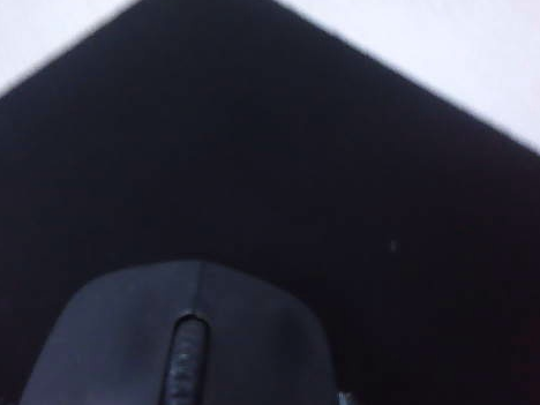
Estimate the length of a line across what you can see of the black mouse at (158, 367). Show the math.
Physical span ~ 5.5 cm
Endpoints: (35, 367), (331, 367)
Apparent span = 331 - 35 = 296 px
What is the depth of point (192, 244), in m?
0.14
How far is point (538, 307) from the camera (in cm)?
12.4
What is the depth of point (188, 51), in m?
0.18
